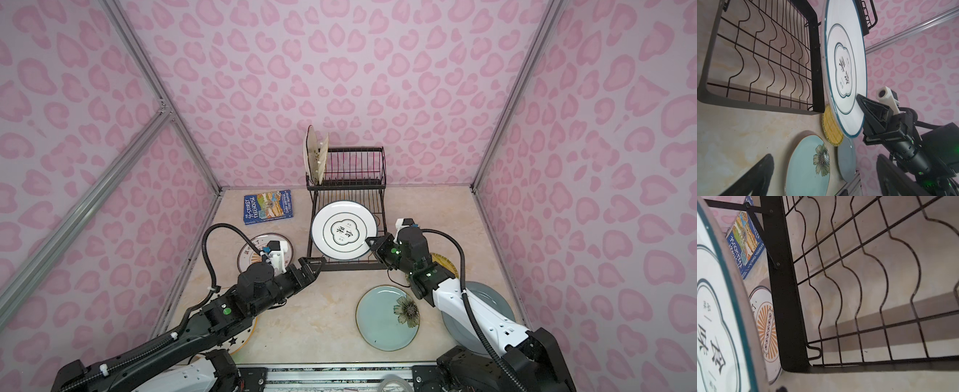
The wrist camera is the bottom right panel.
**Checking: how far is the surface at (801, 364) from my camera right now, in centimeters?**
Seen from the camera, the surface at (801, 364) lies at a depth of 34.3 cm.

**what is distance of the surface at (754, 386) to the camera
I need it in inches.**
The surface at (754, 386) has a depth from the camera of 2.5 in.

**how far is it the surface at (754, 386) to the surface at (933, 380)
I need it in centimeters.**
As the crow flies, the surface at (754, 386) to the surface at (933, 380) is 23.2 cm.

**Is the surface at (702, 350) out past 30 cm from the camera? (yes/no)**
no

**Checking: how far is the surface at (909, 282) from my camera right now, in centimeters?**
The distance between the lens and the surface at (909, 282) is 26.7 cm.

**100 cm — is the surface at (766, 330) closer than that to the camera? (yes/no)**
yes

